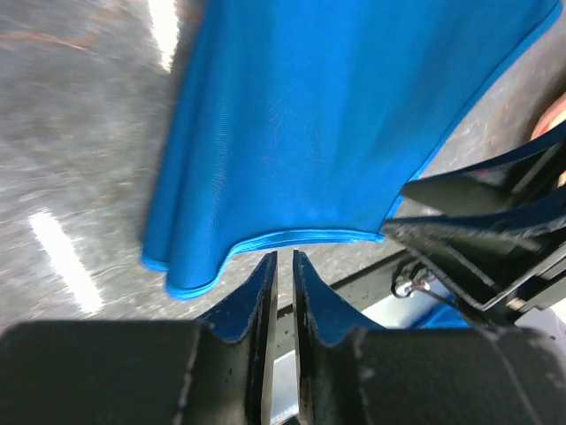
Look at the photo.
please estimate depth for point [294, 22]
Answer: 16.4 cm
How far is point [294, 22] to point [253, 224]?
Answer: 13.3 cm
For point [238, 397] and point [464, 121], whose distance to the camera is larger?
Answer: Point [464, 121]
